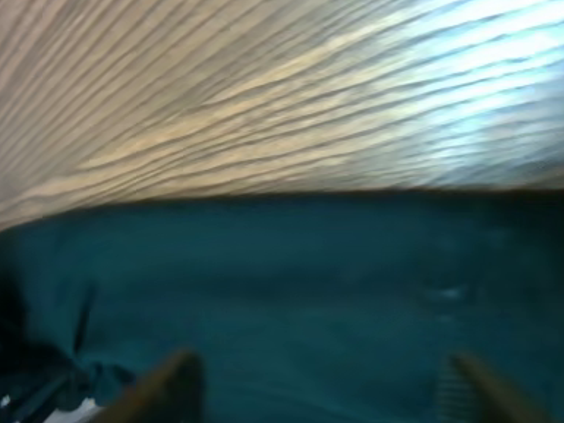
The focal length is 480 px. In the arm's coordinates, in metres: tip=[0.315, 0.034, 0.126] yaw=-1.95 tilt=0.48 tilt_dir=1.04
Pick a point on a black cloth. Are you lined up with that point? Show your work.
Black cloth: pixel (325, 290)
Where the gripper would land: (463, 182)
Error right in the picture ≈ -0.061 m
Error up in the picture ≈ -0.066 m
Picture right, in the arm's axes = (cos(yaw), sin(yaw)) = (cos(-1.95), sin(-1.95)) = (-0.370, -0.929)
Picture up, in the arm's axes = (-sin(yaw), cos(yaw)) = (0.929, -0.370)
Move = error right · picture right + error up · picture up = -0.061 · (-0.370, -0.929) + (-0.066) · (0.929, -0.370) = (-0.039, 0.081) m
New position = tip + move = (0.315, 0.034) + (-0.039, 0.081) = (0.276, 0.115) m
Distance to move = √((-0.039)² + 0.081²) = 0.090 m
Lined up (within 0.02 m)? 0.090 ≥ 0.02, so no
